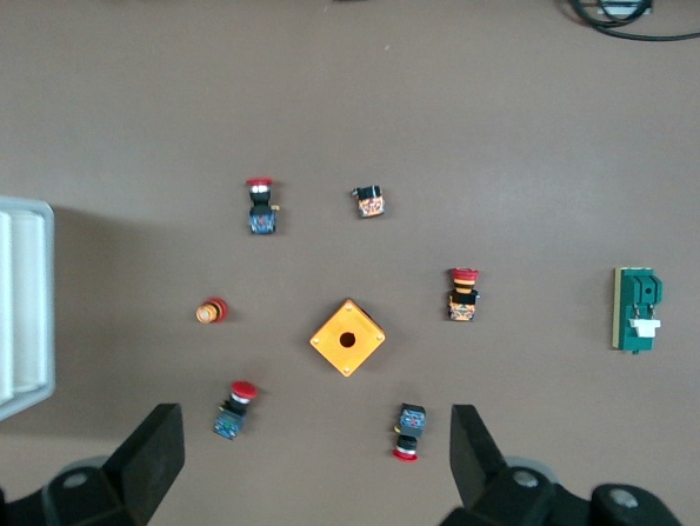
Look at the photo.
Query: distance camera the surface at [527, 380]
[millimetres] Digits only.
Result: 686
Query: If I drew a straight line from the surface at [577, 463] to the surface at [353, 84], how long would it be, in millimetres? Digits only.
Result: 666
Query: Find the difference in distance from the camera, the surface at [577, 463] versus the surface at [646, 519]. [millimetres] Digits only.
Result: 601
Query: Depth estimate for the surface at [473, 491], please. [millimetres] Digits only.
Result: 121
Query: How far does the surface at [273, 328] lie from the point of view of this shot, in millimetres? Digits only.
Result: 686
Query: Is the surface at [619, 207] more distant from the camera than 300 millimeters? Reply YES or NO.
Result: YES
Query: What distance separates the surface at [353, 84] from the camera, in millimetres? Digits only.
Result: 667
